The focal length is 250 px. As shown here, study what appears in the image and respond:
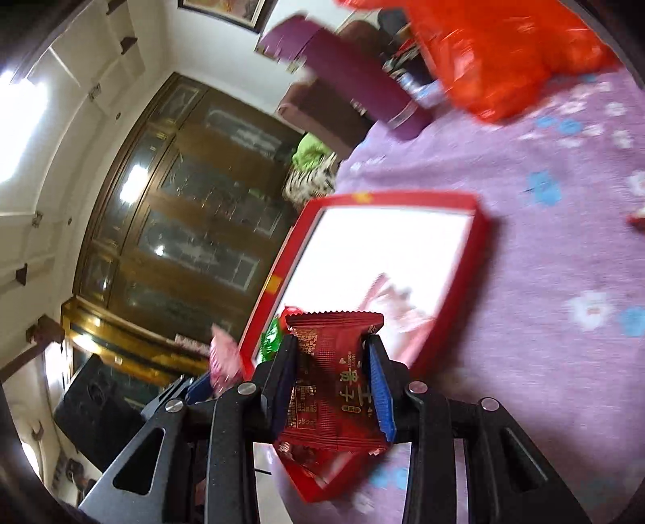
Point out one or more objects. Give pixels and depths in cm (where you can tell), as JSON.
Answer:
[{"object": "pink packet", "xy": [226, 359]}, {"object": "flowered purple tablecloth", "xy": [564, 250]}, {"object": "dark red packet", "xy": [332, 383], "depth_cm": 10.3}, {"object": "dark glass-fronted cabinet", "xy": [181, 241]}, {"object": "box", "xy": [386, 200], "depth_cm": 21.5}]

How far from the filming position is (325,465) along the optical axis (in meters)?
0.152

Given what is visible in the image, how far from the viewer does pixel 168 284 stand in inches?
104.67

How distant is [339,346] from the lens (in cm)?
11.0

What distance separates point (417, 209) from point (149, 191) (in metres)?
3.263

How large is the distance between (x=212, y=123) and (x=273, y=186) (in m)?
1.222

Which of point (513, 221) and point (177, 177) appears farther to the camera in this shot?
point (177, 177)

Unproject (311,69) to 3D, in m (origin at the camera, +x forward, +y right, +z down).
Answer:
(0.202, -0.020, -0.229)

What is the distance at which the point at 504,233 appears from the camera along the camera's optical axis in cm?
13.0

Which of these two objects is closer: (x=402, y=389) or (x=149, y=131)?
(x=402, y=389)

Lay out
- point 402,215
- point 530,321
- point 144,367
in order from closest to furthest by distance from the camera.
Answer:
1. point 530,321
2. point 402,215
3. point 144,367

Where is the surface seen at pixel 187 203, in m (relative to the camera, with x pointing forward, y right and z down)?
(2.576, -1.726, -0.901)

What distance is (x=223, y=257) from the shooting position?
2913 mm

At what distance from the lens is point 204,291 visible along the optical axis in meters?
2.879

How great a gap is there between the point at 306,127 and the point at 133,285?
111.94 inches

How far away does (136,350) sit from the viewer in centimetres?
243.3

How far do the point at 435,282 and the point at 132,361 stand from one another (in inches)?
144.50

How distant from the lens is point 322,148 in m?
1.609
